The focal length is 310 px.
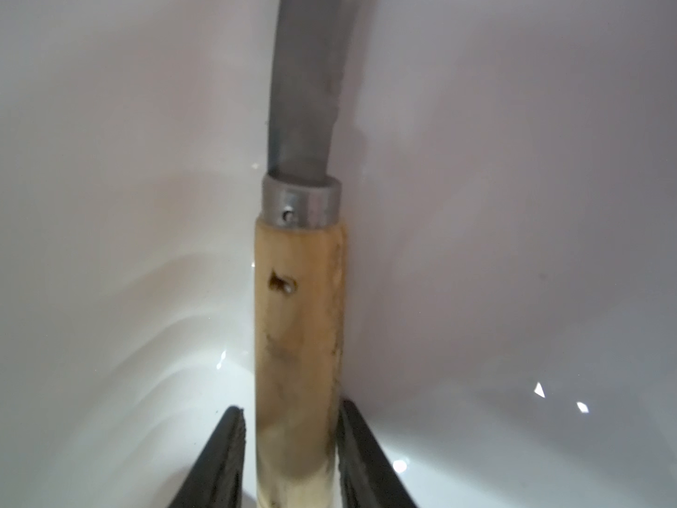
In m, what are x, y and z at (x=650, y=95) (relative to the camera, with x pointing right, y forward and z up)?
(0.048, 0.056, 0.023)

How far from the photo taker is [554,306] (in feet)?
0.237

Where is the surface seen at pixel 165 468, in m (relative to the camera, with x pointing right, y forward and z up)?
(-0.070, 0.118, -0.080)

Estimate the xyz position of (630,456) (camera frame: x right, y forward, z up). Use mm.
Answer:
(63, 80, -41)

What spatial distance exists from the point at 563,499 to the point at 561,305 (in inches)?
2.04

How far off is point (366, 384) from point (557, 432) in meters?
0.044

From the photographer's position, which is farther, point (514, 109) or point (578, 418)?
point (578, 418)

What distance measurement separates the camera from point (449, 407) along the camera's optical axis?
0.088m

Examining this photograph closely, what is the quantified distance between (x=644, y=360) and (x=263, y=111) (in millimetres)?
89

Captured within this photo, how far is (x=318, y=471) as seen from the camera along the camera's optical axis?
0.081 meters

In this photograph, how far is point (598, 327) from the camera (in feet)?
0.235

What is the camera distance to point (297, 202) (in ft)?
0.200

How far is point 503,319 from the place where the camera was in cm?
7.6

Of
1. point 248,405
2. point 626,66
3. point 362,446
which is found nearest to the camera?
point 626,66

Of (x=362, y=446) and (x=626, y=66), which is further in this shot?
(x=362, y=446)

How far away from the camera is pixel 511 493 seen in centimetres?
9.3

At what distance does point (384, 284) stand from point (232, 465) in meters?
0.060

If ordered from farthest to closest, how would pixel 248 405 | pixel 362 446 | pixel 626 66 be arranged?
pixel 248 405 > pixel 362 446 > pixel 626 66

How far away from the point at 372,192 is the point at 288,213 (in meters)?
0.021

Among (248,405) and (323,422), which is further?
(248,405)

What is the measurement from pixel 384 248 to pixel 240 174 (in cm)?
3.7

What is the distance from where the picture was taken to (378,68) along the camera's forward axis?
6.2 centimetres

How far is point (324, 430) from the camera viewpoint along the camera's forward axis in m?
0.079
